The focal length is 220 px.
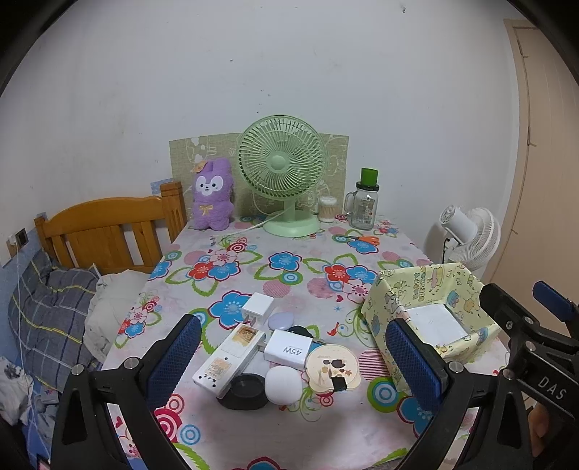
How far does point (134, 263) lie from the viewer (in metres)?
0.772

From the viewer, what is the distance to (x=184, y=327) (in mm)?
92

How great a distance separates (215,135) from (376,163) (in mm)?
550

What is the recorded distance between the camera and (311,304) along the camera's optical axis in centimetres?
38.4

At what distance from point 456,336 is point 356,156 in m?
0.622

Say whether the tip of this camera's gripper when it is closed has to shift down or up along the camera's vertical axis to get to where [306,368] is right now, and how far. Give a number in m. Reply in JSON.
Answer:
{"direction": "down", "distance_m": 0.118}

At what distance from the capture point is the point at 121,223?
2.143 ft

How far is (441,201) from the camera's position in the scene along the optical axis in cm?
79.4

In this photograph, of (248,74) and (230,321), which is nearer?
(230,321)

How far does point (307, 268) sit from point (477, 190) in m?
0.975

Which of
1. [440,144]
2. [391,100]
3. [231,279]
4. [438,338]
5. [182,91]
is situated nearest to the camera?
[438,338]

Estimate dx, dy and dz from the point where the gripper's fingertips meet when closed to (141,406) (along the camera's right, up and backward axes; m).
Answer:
(-0.045, -0.012, 0.087)

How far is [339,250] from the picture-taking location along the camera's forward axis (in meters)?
0.553

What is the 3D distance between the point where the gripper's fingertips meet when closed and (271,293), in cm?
28.4

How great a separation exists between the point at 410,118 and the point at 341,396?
0.853m

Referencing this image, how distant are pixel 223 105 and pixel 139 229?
0.527 metres

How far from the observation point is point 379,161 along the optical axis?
27.45 inches

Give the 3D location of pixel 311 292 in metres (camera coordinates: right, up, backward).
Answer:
(0.036, -0.074, -0.414)

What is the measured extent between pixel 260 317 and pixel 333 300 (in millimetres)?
139

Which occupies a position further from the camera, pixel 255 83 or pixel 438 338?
pixel 255 83

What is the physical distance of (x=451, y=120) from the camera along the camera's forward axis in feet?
2.005

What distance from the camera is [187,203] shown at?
27.51 inches

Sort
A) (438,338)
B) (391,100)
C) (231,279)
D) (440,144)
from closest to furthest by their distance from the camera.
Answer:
(438,338)
(231,279)
(391,100)
(440,144)

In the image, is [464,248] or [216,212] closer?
[216,212]

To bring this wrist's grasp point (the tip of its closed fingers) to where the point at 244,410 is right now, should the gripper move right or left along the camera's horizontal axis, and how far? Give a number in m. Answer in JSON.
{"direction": "left", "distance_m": 0.057}

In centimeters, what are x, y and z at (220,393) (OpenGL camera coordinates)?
(-8.5, -16.6, -21.5)

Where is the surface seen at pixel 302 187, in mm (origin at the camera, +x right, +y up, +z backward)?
(26, 159, -524)
